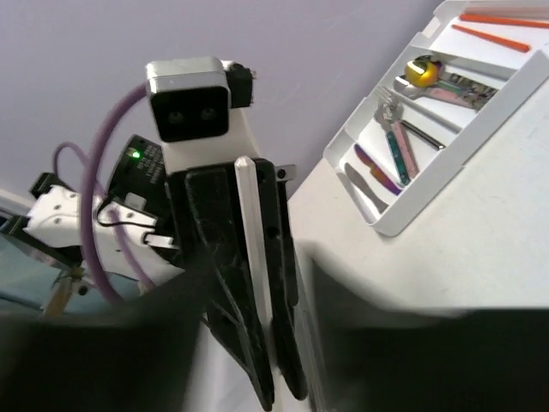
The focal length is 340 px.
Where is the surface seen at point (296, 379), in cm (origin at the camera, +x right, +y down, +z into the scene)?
(1.0, 7.7, 15.2)

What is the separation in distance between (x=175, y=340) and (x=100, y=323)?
0.194 ft

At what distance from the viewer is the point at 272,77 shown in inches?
27.55

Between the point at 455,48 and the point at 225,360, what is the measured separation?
72.7 centimetres

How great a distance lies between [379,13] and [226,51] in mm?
309

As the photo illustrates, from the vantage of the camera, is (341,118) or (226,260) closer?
(226,260)

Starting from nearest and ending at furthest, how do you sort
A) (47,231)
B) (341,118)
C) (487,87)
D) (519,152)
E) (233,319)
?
(233,319), (519,152), (47,231), (487,87), (341,118)

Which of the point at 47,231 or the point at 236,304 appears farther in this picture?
the point at 47,231

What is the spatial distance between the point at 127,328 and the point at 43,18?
74.3cm

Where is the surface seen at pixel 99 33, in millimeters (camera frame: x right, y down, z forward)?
(-328, -332, 623)

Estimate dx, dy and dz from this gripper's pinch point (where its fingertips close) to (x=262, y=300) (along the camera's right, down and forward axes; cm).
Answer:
(0.0, 2.7, 1.5)

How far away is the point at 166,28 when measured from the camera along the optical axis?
0.631 metres

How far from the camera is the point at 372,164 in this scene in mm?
579

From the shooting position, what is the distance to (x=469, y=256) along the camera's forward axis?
1.183 feet

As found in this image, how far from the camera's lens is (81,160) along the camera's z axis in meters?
0.741

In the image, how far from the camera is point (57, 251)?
431 millimetres

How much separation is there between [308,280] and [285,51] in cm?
45.2

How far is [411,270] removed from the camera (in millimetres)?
418

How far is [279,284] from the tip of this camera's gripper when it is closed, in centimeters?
3.0

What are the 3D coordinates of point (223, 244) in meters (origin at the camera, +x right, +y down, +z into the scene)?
(-0.027, 0.017, 0.177)

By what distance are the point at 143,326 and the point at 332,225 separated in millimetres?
540

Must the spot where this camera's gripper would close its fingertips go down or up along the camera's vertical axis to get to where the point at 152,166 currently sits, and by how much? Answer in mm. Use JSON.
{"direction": "up", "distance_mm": 51}

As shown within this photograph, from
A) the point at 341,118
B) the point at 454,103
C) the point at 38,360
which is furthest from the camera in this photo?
the point at 341,118

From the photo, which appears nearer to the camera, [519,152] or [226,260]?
[226,260]

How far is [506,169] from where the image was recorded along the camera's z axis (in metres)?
0.368

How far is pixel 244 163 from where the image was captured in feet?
0.561

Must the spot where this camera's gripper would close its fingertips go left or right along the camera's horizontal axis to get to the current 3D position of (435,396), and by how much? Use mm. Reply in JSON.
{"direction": "right", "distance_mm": 35}
